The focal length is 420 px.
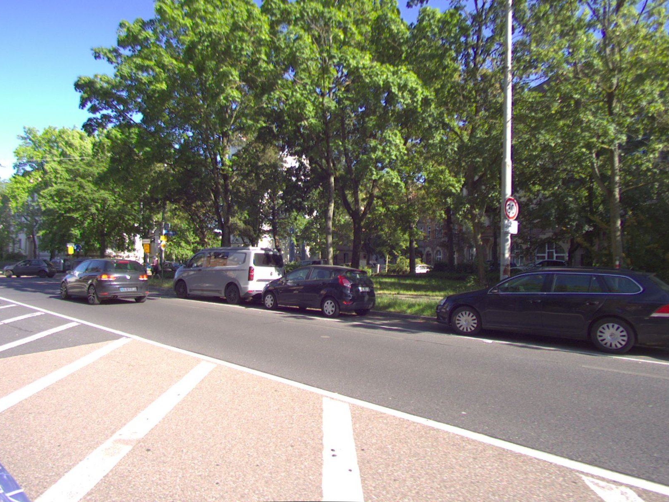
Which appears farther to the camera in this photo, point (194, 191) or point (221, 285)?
point (194, 191)

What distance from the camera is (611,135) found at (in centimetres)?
1170

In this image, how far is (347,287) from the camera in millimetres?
11417

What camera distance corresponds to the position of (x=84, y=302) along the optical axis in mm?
13101

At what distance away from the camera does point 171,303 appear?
527 inches

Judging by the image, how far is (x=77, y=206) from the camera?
113 ft

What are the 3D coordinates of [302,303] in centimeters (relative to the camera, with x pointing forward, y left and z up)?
(1225, 97, -149)

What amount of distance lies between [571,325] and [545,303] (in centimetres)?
55

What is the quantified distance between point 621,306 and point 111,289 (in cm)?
1256

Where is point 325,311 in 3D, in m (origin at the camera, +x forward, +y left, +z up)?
(11.50, 0.25, -1.63)

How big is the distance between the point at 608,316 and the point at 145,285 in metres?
11.9

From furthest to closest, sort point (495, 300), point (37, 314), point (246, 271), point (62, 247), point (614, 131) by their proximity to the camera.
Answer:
point (62, 247) → point (246, 271) → point (614, 131) → point (37, 314) → point (495, 300)

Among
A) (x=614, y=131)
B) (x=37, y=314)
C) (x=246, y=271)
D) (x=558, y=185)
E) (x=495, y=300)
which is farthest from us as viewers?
(x=558, y=185)

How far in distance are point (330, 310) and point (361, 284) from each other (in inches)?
43.2

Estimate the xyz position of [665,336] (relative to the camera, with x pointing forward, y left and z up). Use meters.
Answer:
(7.22, -5.44, -1.36)

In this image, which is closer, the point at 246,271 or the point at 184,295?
the point at 246,271

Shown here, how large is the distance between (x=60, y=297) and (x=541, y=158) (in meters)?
18.4

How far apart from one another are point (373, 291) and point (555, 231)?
9.77 m

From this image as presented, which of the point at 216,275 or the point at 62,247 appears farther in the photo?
the point at 62,247

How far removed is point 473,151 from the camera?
47.2 feet

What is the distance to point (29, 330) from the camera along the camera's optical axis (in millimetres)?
7714

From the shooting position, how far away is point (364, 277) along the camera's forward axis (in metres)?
12.0

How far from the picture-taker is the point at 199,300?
14915 millimetres
